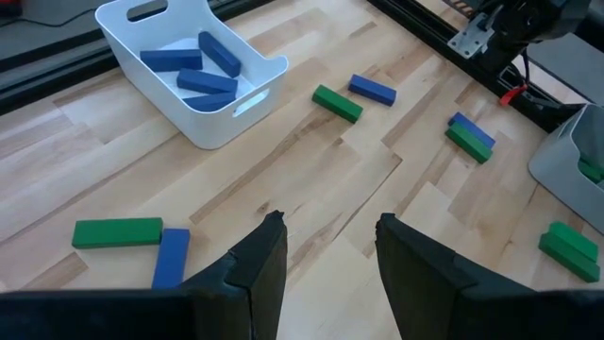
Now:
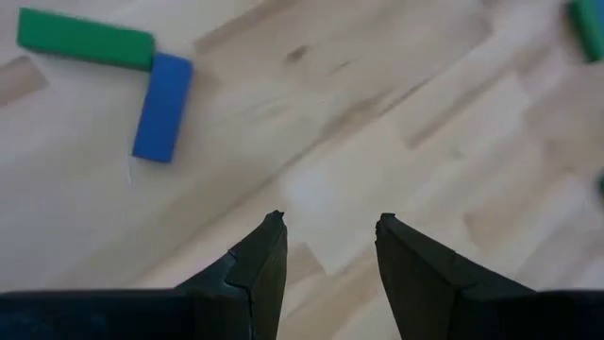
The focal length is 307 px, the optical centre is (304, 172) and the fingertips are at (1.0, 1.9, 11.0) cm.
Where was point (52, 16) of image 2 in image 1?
[95, 221]
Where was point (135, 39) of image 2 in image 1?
[150, 223]
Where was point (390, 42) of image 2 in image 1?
[329, 185]
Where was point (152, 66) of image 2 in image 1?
[161, 239]
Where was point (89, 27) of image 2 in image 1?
[119, 223]
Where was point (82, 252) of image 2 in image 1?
out of view
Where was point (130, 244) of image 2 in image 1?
out of view
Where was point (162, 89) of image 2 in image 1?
[169, 252]
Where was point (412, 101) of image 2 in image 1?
[358, 220]
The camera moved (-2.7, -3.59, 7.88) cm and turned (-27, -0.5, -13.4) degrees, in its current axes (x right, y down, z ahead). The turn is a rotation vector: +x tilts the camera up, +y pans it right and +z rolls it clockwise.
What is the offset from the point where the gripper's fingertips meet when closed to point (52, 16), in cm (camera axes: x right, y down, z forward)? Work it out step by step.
Same point in image 1: (95, 221)
Lens distortion: small
With the camera's turn undone = (95, 221) rotated by (27, 0.5, 13.4) degrees = (95, 19)
Shift in x = 95 − 52 = 43 px
Pixels from centre = 95 − 304 = -209 px
Depth = (focal length × move right − pixels from centre × move ahead) / shift = (307 × (-2.7) − (-209) × 7.88) / 43 = (-828.9 − (-1646.92)) / 43 = 818.02 / 43 = 19.0 cm
Right of the camera ≈ -15.8 cm
Down from the camera ≈ -9.8 cm
Offset = (right, down, depth) − fingertips = (-15.8, -9.8, 19.0) − (1.0, 1.9, 11.0) = (-16.8, -11.7, 8.0) cm
Between the fingers? no
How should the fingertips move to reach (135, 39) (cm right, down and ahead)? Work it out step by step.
Same point in image 1: (150, 223)
Lens distortion: small
With the camera's turn undone = (150, 223) rotated by (27, 0.5, 13.4) degrees = (153, 36)
Shift in x = 153 − 135 = 18 px
Pixels from centre = 153 − 304 = -151 px
Depth = (focal length × move right − pixels from centre × move ahead) / shift = (307 × (-2.7) − (-151) × 7.88) / 18 = (-828.9 − (-1189.88)) / 18 = 360.98 / 18 = 20.1 cm
Right of the camera ≈ -11.2 cm
Down from the camera ≈ -8.9 cm
Offset = (right, down, depth) − fingertips = (-11.2, -8.9, 20.1) − (1.0, 1.9, 11.0) = (-12.2, -10.8, 9.1) cm
Between the fingers? no
